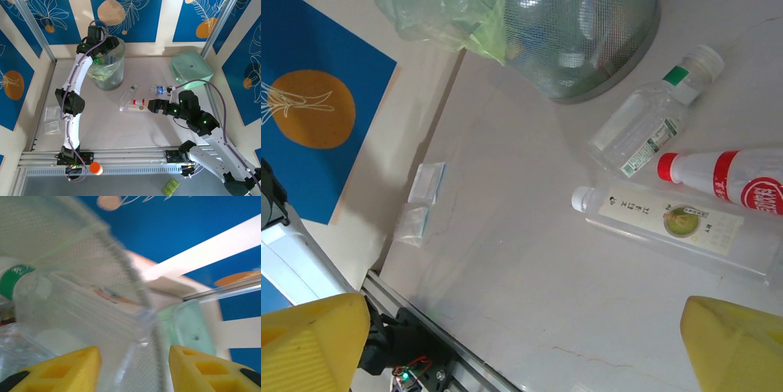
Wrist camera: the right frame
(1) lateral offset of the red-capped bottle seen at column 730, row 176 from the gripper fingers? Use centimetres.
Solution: 17.6 centimetres to the right.
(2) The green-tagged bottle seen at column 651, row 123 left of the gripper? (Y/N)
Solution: N.
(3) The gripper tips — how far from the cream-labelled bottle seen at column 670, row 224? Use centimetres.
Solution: 22.5 centimetres.
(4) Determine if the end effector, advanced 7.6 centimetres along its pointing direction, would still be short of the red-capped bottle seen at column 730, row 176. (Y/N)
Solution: Y.
